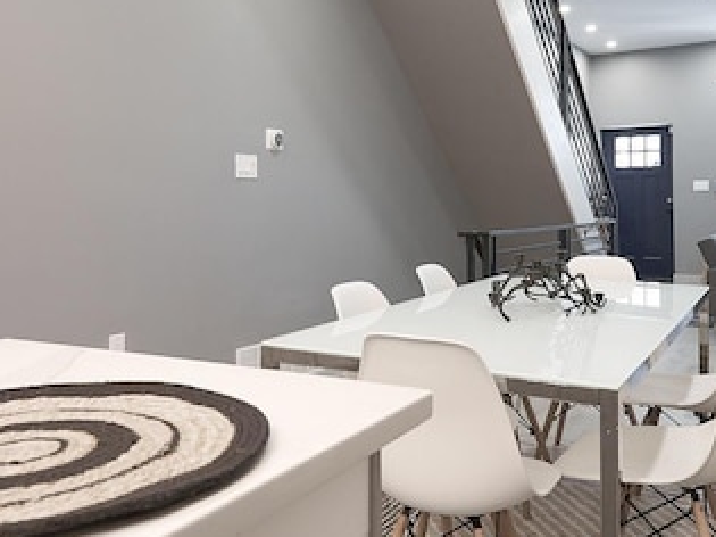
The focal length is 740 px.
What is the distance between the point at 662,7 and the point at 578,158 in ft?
7.47

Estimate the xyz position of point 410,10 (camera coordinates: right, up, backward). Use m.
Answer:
(0.34, 1.65, -4.63)

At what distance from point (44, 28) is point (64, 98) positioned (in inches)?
10.6

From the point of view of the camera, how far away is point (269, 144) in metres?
3.91

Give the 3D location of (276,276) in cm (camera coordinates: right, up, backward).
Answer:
(-43, -3, -401)

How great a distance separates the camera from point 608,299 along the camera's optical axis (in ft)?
8.87

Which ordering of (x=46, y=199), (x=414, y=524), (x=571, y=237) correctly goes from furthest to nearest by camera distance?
(x=571, y=237) → (x=46, y=199) → (x=414, y=524)

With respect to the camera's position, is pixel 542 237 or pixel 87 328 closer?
pixel 87 328

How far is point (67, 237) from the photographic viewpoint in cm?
293

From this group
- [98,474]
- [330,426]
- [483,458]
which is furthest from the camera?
[483,458]

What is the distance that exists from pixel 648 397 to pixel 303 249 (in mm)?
2267

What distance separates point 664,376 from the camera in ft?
8.70

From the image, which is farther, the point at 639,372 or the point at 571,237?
the point at 571,237

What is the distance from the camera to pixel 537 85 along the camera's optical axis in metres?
4.75

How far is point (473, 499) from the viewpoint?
1.64 meters

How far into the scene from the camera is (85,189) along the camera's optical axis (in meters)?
2.98

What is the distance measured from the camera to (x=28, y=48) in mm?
2753

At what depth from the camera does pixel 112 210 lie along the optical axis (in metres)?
3.11

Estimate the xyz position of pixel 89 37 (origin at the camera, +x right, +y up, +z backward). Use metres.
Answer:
(-1.07, 0.93, -2.96)

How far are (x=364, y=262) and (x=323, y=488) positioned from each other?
404cm

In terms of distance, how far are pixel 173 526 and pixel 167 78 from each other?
3091mm

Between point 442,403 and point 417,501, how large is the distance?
26 centimetres

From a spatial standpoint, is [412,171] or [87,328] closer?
[87,328]
